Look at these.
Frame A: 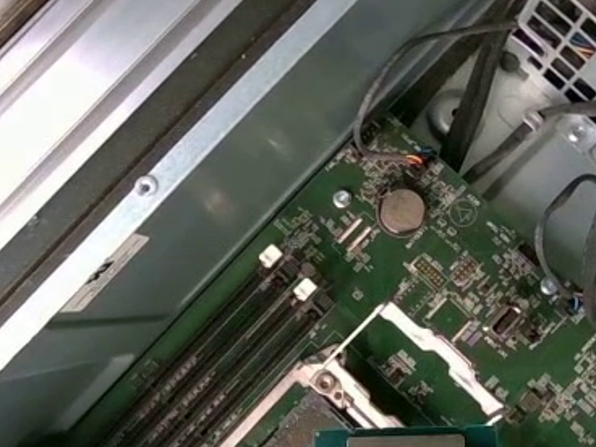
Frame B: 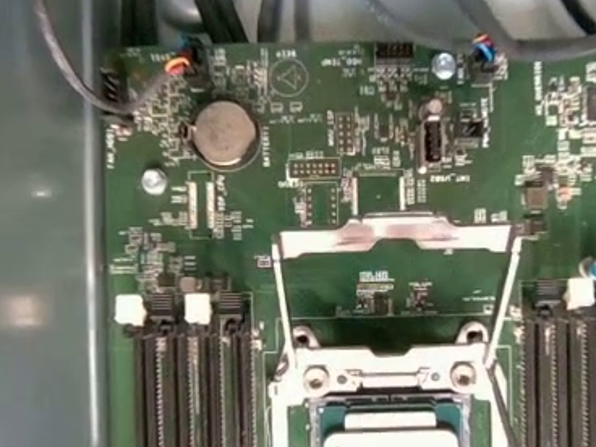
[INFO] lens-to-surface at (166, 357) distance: 20.7 centimetres
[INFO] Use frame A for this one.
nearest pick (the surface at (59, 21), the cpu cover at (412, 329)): The cpu cover at (412, 329)
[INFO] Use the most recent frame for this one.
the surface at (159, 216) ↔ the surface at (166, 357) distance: 4.5 centimetres
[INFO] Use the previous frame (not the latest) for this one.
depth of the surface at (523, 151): 30.0 centimetres
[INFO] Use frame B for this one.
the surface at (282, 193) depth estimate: 21.0 centimetres
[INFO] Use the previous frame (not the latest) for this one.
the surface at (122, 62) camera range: 33.0 centimetres
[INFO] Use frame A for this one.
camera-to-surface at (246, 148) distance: 20.1 centimetres
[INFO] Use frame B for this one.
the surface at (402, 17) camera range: 22.4 centimetres
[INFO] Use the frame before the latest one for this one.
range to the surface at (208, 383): 28.7 centimetres
